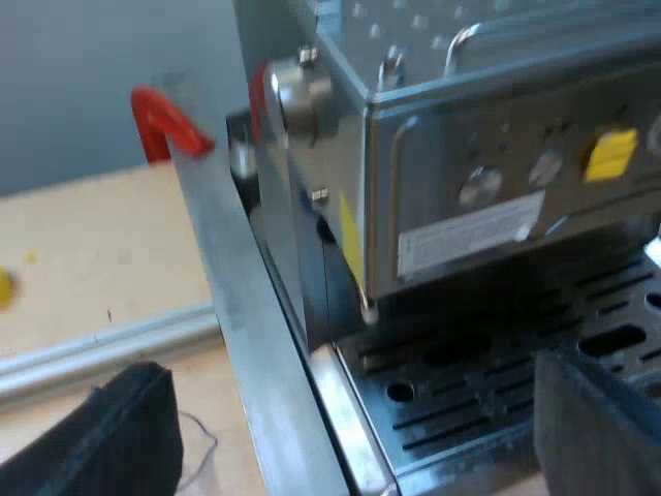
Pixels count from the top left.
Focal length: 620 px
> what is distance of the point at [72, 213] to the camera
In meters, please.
0.68 meters
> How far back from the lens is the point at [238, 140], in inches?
24 inches
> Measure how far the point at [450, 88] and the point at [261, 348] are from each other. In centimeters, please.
31 centimeters
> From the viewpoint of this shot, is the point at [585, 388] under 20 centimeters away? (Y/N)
Y
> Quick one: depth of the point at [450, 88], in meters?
0.22 meters
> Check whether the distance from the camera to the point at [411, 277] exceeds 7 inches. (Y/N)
Y
